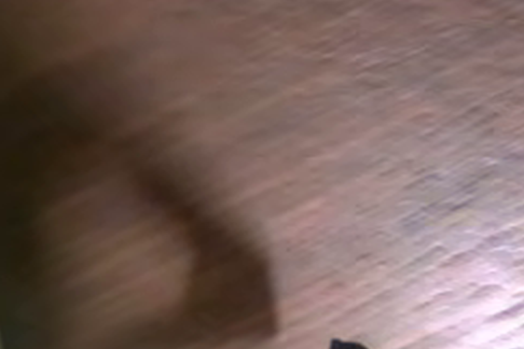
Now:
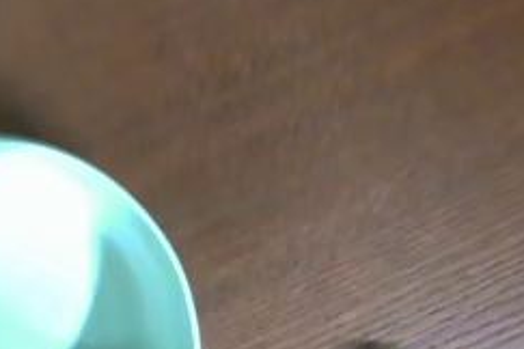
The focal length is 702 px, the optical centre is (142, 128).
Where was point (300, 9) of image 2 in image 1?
out of view
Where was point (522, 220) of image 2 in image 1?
out of view
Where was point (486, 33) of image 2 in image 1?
out of view
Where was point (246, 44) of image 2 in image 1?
out of view
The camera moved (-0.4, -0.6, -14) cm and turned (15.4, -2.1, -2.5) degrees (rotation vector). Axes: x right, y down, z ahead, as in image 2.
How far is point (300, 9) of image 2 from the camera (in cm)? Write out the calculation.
Match in image 1: out of view, so can't triangulate
Depth ≈ 24.6 cm
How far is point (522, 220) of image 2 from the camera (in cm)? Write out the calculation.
Match in image 1: out of view, so can't triangulate
Depth ≈ 23.5 cm
